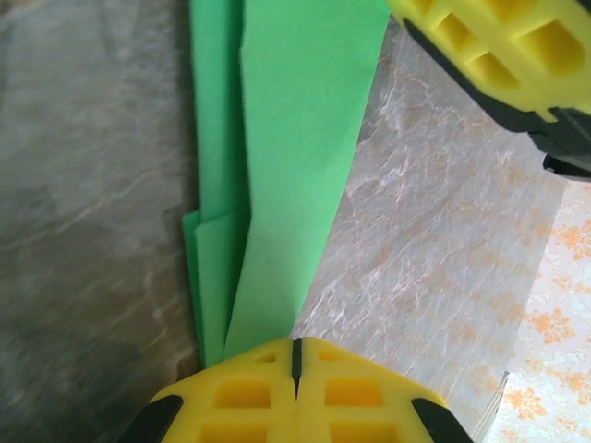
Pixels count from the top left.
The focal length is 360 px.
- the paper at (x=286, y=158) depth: 7.2 centimetres
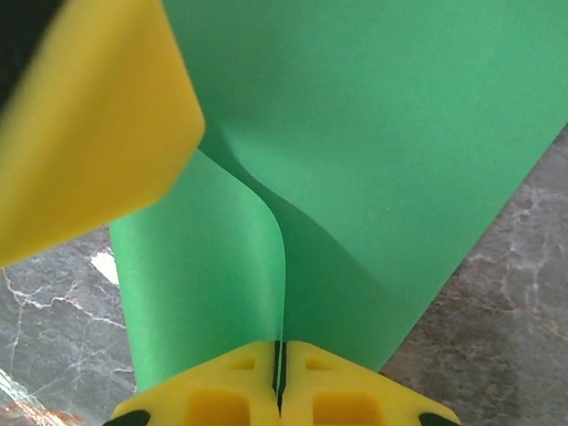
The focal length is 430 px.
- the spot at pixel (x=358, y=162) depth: 8.9 centimetres
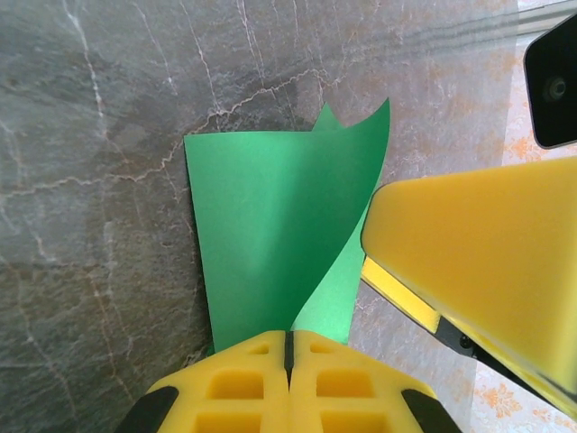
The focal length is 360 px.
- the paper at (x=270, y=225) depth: 10.1 centimetres
